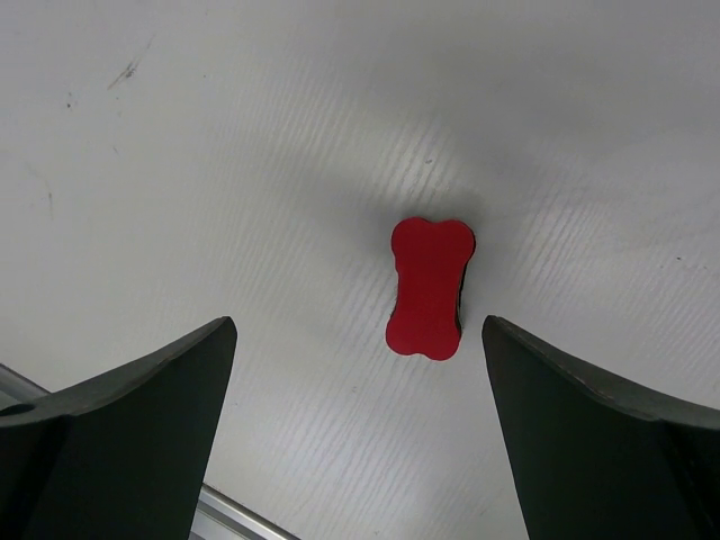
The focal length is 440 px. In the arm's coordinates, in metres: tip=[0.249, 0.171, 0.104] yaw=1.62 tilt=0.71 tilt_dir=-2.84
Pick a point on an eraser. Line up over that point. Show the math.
Eraser: pixel (429, 288)
Going straight down, the gripper lands at: (395, 275)
Offset right in the picture ≈ 0.019 m
Offset up in the picture ≈ -0.002 m
Picture right, in the arm's axes = (cos(yaw), sin(yaw)) = (cos(1.62), sin(1.62)) = (-0.049, 0.999)
Picture up, in the arm's axes = (-sin(yaw), cos(yaw)) = (-0.999, -0.049)
Move = offset right · picture right + offset up · picture up = 0.019 · (-0.049, 0.999) + (-0.002) · (-0.999, -0.049) = (0.001, 0.019) m
New position = tip + move = (0.249, 0.171) + (0.001, 0.019) = (0.250, 0.190) m
Length of the move = √(0.001² + 0.019²) = 0.019 m
Already lined up (within 0.02 m)? 0.019 < 0.02, so yes
